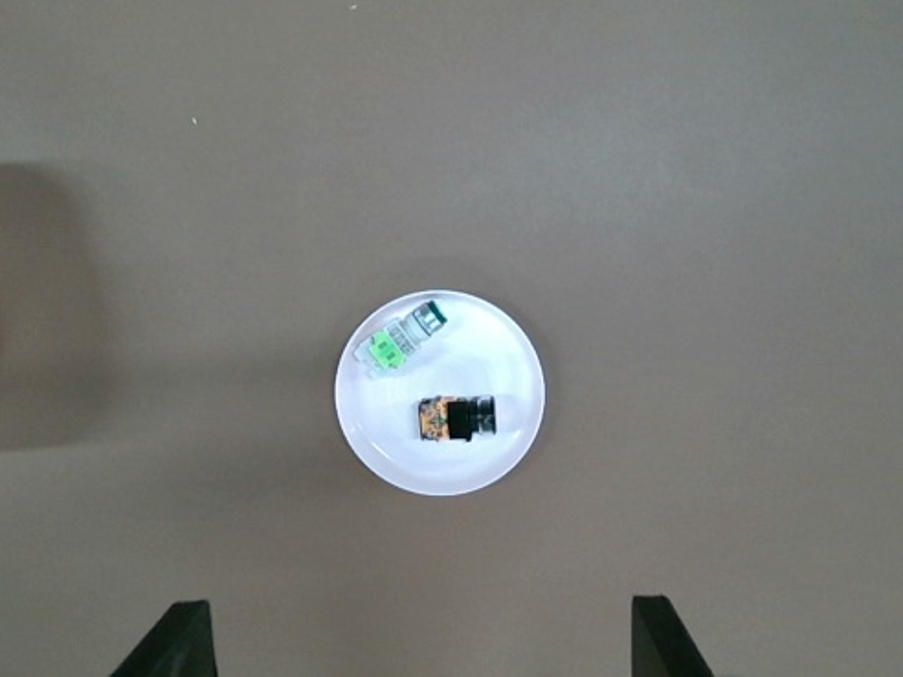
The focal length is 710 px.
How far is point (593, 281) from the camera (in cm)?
62.6
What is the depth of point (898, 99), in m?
0.596
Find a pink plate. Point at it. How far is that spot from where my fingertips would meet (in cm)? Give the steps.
Where the fingertips would meet: at (421, 611), depth ~ 16.4 cm
Pink plate: at (501, 450), depth ~ 64.3 cm
Forward = object depth - fingertip depth = 64.3 - 16.4 = 47.9 cm
Right of the fingertips ~ 4.1 cm
Down from the fingertips ~ 2.8 cm
Straight-line distance = sqrt(forward**2 + right**2 + down**2) = sqrt(47.9**2 + 4.1**2 + 2.8**2) = 48.2 cm
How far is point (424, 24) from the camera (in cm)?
59.5
